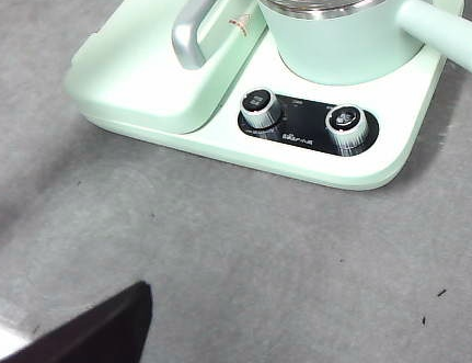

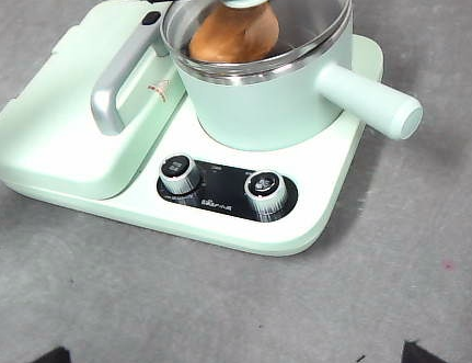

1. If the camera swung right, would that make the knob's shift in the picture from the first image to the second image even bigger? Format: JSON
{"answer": "yes"}
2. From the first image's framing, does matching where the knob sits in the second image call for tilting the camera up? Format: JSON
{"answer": "yes"}
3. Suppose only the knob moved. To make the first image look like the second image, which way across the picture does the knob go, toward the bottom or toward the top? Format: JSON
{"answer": "toward the bottom"}
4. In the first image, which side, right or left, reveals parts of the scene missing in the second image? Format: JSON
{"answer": "left"}
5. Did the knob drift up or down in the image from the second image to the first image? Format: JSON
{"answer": "up"}
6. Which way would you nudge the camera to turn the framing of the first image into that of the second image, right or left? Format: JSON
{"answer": "right"}
